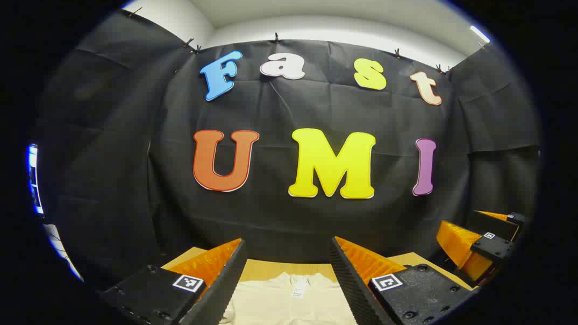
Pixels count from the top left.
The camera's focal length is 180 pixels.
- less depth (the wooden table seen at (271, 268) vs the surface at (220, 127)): wooden table seen at (271, 268)
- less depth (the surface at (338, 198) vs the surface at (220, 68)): surface at (338, 198)
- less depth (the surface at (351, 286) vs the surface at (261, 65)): surface at (351, 286)
